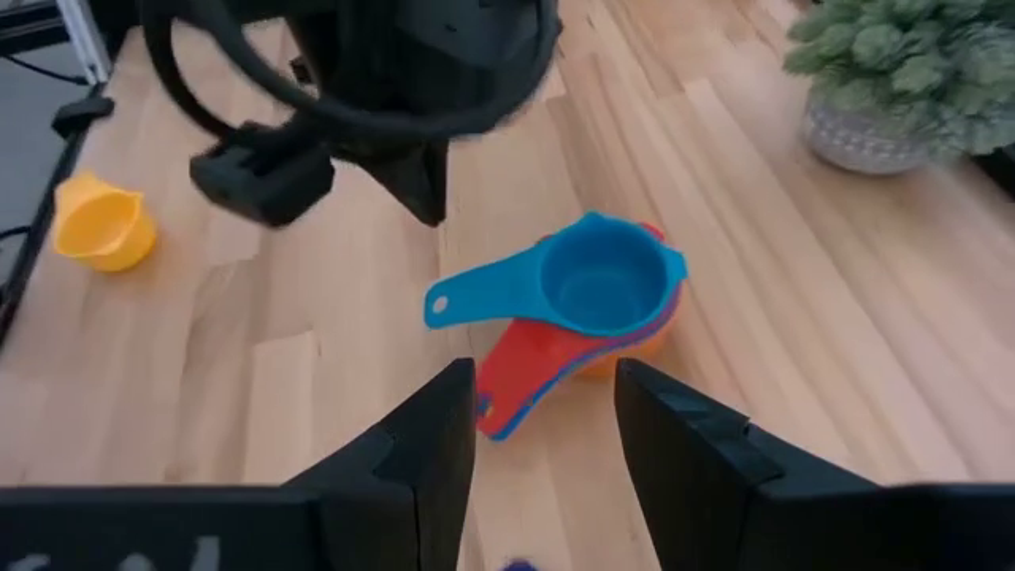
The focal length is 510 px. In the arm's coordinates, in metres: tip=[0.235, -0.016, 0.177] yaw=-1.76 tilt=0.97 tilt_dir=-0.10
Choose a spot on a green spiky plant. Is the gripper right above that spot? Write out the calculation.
Green spiky plant: at (907, 61)
Going straight down, the gripper lands at: (570, 534)
Offset right in the image: about 0.204 m
Offset up in the image: about 0.220 m
Image right, in the arm's axes = (cos(yaw), sin(yaw)) = (cos(-1.76), sin(-1.76)) = (-0.188, -0.982)
Image up, in the arm's axes = (-sin(yaw), cos(yaw)) = (0.982, -0.188)
Move = offset right * image right + offset up * image up = 0.204 * (-0.188, -0.982) + 0.220 * (0.982, -0.188) = (0.178, -0.242) m
New position = tip + move = (0.235, -0.016) + (0.178, -0.242) = (0.413, -0.258) m
Distance to move = sqrt(0.178^2 + (-0.242)^2) = 0.300 m
Lined up (within 0.02 m)? 0.300 >= 0.02, so no
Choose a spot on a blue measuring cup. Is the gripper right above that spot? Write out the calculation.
Blue measuring cup: at (590, 283)
Going straight down, the gripper lands at: (570, 534)
Offset right in the image: about 0.021 m
Offset up in the image: about 0.130 m
Image right, in the arm's axes = (cos(yaw), sin(yaw)) = (cos(-1.76), sin(-1.76)) = (-0.188, -0.982)
Image up, in the arm's axes = (-sin(yaw), cos(yaw)) = (0.982, -0.188)
Move = offset right * image right + offset up * image up = 0.021 * (-0.188, -0.982) + 0.130 * (0.982, -0.188) = (0.124, -0.045) m
New position = tip + move = (0.235, -0.016) + (0.124, -0.045) = (0.359, -0.061) m
Distance to move = sqrt(0.124^2 + (-0.045)^2) = 0.132 m
Lined up (within 0.02 m)? 0.132 >= 0.02, so no
